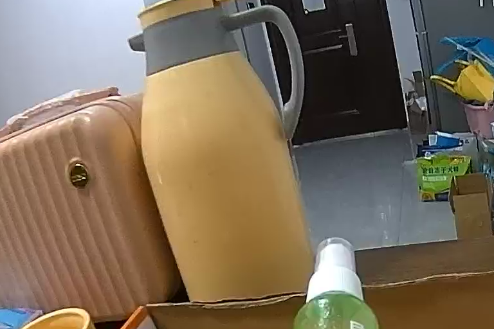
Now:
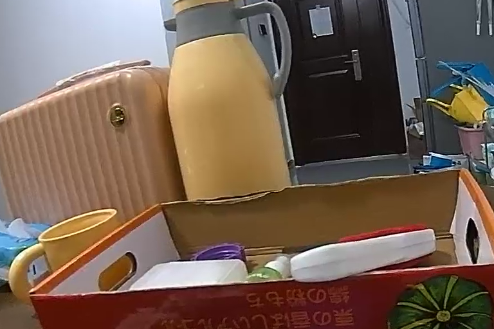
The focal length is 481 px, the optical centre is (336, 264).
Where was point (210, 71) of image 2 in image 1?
[196, 106]
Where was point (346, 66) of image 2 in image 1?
[340, 41]
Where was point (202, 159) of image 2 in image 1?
[195, 228]
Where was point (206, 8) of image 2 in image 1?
[187, 18]
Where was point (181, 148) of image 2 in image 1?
[166, 212]
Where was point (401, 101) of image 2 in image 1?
[399, 75]
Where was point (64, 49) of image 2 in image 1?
[43, 45]
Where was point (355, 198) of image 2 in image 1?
[413, 301]
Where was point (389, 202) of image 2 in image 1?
[459, 304]
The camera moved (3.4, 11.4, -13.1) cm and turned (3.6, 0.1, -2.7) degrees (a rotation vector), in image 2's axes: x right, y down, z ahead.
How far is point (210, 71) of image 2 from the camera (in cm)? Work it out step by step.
Same point in image 1: (196, 106)
Lens distortion: too large to triangulate
Depth by eye ~ 51.9 cm
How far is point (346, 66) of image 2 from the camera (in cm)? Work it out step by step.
Same point in image 1: (340, 41)
Lens distortion: too large to triangulate
Depth by eye ~ 434.5 cm
